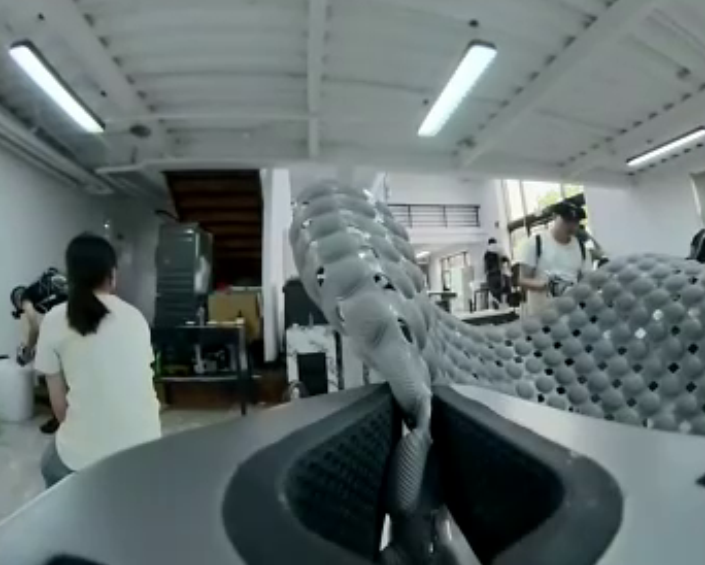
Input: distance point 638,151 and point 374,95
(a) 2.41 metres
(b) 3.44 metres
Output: (b)
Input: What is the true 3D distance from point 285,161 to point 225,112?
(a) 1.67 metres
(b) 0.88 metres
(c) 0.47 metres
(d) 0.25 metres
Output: (b)
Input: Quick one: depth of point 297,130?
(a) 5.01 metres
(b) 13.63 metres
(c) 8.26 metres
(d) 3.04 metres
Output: (d)
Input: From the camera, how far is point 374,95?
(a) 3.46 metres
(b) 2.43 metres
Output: (b)
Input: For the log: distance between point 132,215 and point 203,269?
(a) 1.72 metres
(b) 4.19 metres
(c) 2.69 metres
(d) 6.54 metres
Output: (a)
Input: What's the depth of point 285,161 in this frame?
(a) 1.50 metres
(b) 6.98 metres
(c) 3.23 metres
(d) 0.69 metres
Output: (c)
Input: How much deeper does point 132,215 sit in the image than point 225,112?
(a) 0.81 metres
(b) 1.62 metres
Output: (b)
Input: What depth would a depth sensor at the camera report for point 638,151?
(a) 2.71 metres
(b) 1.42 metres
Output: (a)
